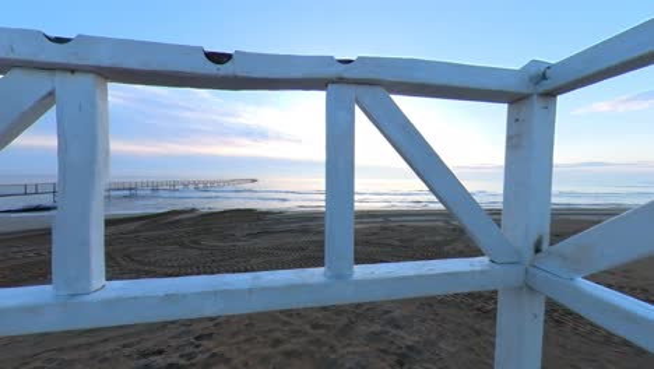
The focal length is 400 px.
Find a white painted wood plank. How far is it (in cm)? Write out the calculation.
Pixel: (80, 183)
Opposite edges: (77, 292), (83, 74)
Size in pixels = sqrt((83 - 77)**2 + (292 - 74)**2) = 218 px
Actual size ~ 49.0 cm
Depth = focal length * actual size / size in pixels = 400 * 49.0 / 218 = 89.9 cm
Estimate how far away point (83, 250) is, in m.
0.906
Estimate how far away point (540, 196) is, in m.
1.156
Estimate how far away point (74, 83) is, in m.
0.898
